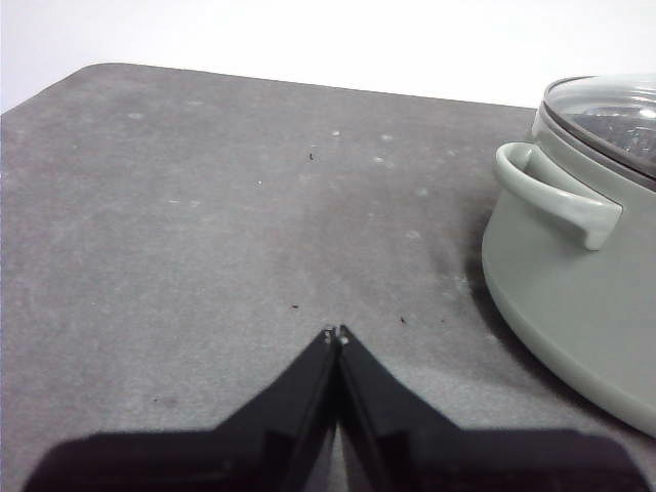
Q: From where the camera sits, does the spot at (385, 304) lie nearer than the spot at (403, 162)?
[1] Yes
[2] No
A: 1
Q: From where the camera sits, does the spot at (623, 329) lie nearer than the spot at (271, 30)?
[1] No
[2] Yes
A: 2
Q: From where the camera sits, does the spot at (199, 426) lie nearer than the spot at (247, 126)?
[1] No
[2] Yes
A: 2
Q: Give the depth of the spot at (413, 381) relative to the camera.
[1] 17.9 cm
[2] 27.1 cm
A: 2
